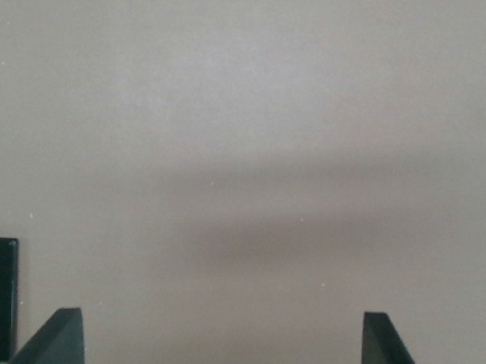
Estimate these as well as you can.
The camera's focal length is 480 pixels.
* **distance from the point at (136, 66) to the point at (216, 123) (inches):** 5
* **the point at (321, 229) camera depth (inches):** 23
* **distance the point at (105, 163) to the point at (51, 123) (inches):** 3
